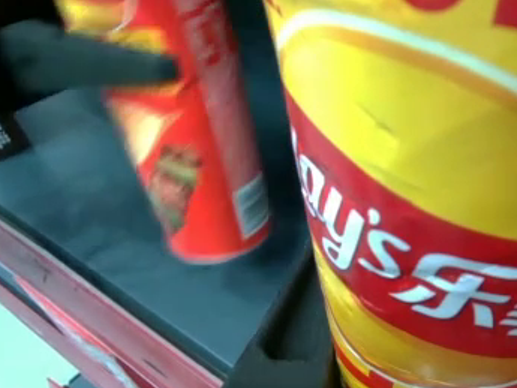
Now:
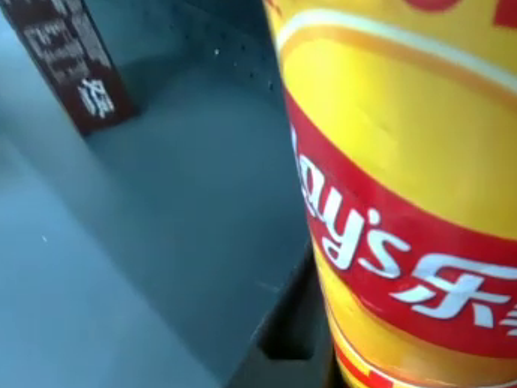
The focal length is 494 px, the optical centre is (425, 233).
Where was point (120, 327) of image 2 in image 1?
hidden
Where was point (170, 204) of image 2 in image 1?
hidden
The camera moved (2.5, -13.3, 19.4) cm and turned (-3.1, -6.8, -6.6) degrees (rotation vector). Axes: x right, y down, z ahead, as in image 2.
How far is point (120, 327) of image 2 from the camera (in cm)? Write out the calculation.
Match in image 1: hidden, so can't triangulate
Depth by eye ≈ 27.6 cm
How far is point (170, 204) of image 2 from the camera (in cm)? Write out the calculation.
Match in image 1: hidden, so can't triangulate
Depth by eye ≈ 34.8 cm
